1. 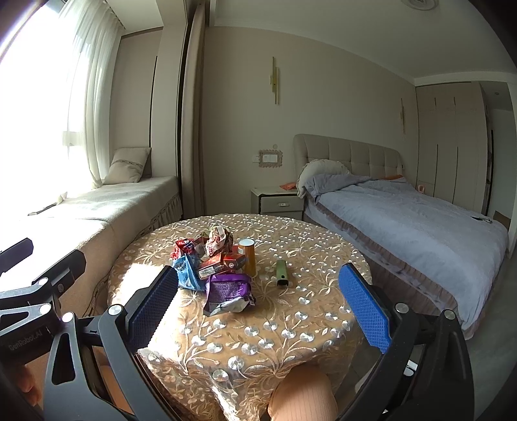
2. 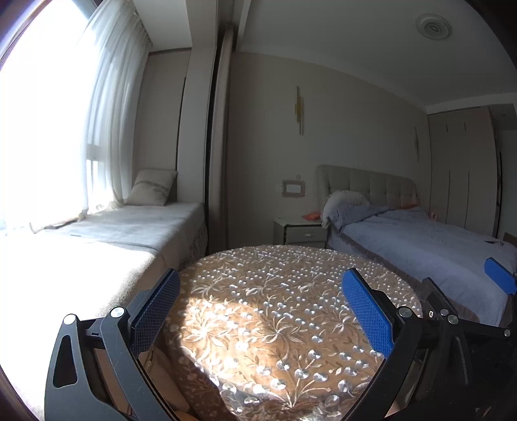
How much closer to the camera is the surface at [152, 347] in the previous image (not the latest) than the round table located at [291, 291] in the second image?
11.1 inches
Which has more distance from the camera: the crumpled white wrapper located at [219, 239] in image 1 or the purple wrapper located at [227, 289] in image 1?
The crumpled white wrapper
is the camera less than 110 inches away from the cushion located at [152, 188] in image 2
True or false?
True
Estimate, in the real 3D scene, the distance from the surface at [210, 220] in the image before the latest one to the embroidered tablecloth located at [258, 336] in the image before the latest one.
24.4 inches
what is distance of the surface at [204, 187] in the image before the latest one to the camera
81.7 inches
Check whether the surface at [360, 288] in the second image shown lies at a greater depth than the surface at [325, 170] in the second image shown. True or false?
False
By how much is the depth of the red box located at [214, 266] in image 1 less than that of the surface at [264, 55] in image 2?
57.6 inches
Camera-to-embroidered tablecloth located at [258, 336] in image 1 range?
11.2 inches
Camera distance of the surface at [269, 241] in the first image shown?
26.0 inches
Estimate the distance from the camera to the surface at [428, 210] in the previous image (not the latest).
45.3 inches
